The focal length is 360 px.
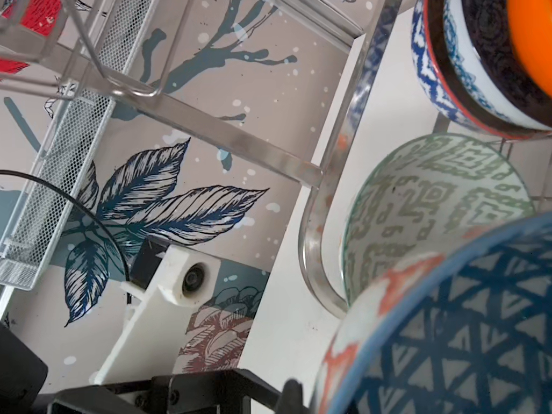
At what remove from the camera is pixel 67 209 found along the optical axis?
22.23 inches

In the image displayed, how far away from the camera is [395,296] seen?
2.72 inches

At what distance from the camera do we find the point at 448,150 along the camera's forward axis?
188mm

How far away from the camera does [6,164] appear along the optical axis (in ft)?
1.880

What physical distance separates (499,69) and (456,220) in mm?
99

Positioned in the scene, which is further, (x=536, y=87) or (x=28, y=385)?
(x=28, y=385)

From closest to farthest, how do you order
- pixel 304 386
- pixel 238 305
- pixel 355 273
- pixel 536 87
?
pixel 536 87 → pixel 355 273 → pixel 304 386 → pixel 238 305

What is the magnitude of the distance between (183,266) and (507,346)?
17.6cm

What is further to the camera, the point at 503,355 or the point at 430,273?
the point at 503,355

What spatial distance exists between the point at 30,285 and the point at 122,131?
0.795 feet

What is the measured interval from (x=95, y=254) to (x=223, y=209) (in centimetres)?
21.2

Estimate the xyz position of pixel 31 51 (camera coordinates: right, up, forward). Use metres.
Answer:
(-0.107, 0.065, 0.171)

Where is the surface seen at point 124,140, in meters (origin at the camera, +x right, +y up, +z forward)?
(-0.240, 0.103, 0.614)

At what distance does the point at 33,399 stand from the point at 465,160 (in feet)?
0.959

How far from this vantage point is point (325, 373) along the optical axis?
0.074 m

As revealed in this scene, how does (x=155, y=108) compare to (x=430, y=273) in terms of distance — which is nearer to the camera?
(x=430, y=273)

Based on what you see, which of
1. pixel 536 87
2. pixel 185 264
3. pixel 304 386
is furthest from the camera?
pixel 304 386

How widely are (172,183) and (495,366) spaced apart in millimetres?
589

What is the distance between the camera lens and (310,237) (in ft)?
0.726

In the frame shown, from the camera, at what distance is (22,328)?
0.608m

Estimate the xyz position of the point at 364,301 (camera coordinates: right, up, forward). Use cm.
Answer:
(2.0, -2.0, 8.2)

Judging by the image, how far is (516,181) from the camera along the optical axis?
0.187 metres

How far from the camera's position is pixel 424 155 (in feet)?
0.635
